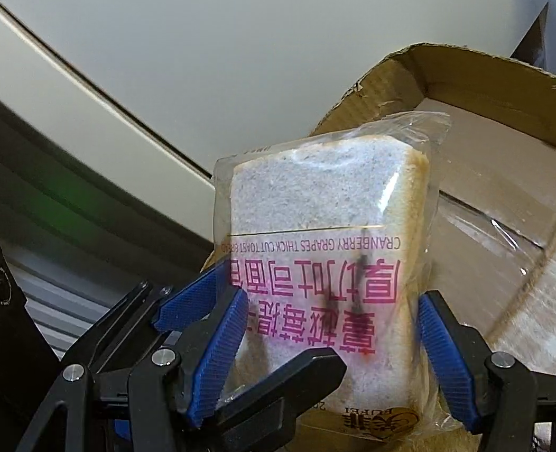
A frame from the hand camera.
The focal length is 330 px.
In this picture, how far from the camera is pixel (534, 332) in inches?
Approx. 5.3 inches
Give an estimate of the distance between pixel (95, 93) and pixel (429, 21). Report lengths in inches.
Approx. 12.2 inches
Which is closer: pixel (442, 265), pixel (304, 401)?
Pixel (304, 401)
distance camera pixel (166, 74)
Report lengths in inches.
Approx. 7.3 inches
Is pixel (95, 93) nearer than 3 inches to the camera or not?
No
